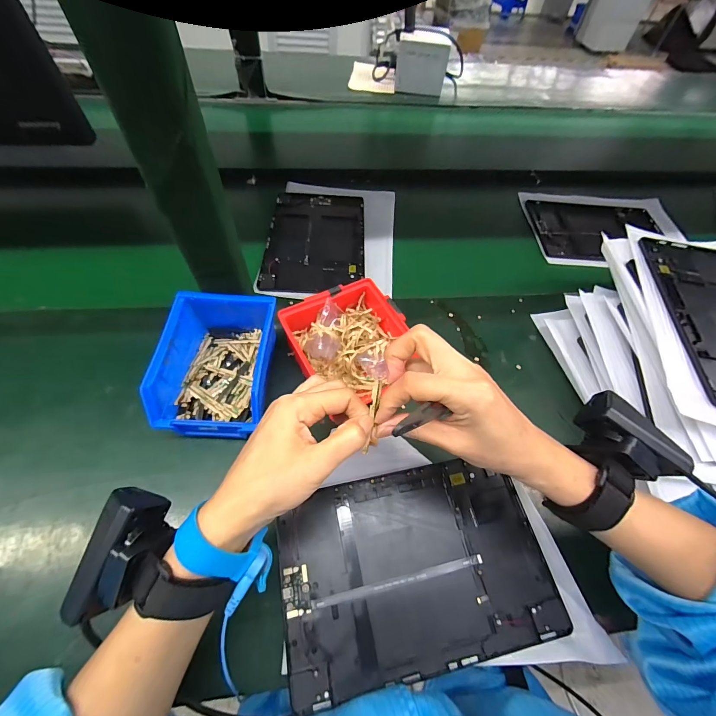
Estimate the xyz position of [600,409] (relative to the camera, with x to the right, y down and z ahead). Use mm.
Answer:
(180, 38, 243)

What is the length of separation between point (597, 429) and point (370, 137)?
0.953 m

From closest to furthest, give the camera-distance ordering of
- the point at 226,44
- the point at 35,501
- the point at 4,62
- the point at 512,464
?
the point at 512,464 < the point at 35,501 < the point at 4,62 < the point at 226,44

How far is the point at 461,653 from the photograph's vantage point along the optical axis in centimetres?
27.0

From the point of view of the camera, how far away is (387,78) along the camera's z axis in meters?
0.887

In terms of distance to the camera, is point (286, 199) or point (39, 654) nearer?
point (39, 654)

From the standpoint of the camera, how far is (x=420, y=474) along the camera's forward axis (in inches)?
13.24

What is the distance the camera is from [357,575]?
29.3cm

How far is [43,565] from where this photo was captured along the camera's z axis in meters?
0.287

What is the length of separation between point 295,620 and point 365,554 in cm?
7.6

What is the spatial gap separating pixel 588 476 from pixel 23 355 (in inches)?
22.92

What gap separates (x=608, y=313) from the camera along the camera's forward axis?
394 millimetres

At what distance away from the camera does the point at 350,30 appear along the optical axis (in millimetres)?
2000

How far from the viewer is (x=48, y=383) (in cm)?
36.7

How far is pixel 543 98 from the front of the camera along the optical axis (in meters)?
0.917

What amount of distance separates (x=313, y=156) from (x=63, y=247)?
2.067 ft

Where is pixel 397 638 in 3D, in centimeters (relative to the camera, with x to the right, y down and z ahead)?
(3.3, 23.4, 27.2)

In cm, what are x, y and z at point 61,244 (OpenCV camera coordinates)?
(-57.1, -21.9, 63.0)

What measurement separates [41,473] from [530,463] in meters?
0.440

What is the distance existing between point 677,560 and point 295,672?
0.289 meters

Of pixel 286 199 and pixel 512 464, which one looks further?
pixel 286 199

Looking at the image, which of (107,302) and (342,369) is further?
(107,302)

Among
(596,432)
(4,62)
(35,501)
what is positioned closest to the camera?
(596,432)
